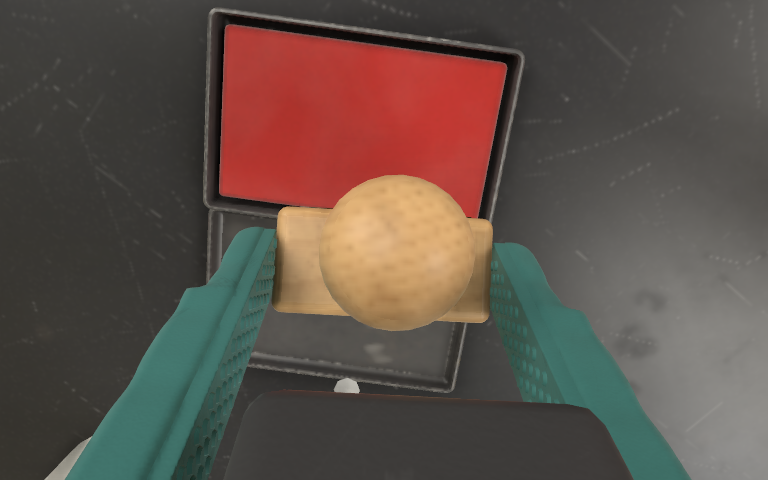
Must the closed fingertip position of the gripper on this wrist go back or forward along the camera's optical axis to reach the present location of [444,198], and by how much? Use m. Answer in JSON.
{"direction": "back", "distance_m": 0.060}

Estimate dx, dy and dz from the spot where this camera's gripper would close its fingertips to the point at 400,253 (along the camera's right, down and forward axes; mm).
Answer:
(3, -4, -68)

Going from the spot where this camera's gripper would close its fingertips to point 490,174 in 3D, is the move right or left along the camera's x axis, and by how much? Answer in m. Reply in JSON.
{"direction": "right", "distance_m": 0.041}

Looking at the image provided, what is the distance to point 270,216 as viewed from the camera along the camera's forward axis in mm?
219

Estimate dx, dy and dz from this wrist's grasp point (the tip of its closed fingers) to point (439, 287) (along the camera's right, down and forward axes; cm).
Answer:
(1.0, 0.2, -6.4)

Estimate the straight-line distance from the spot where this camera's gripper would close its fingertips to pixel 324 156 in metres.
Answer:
0.062

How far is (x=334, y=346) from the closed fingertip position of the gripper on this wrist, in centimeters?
9.5

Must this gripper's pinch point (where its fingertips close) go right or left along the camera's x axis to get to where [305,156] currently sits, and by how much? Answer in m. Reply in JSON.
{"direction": "left", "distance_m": 0.029}

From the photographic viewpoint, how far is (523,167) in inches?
8.88

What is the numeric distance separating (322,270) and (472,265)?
0.095 ft

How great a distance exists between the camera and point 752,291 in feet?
0.786

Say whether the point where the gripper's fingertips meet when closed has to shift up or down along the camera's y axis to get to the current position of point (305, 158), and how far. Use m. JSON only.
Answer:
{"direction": "up", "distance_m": 0.037}

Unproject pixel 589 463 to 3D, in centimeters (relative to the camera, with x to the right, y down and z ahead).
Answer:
(1.6, 1.7, 4.4)

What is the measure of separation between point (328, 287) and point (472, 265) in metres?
0.028

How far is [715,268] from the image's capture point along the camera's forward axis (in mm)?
237

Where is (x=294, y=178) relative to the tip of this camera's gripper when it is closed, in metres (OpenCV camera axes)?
(-0.033, -0.029, 0.047)

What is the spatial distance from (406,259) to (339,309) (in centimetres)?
6.2

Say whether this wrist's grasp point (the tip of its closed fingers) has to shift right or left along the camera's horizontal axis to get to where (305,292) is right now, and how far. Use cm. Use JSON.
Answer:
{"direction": "left", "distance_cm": 2.2}

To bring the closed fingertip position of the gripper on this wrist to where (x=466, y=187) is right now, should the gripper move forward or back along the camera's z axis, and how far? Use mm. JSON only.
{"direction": "forward", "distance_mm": 46}

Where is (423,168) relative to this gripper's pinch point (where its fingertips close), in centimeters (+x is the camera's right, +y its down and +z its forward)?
(1.5, -3.3, 4.4)
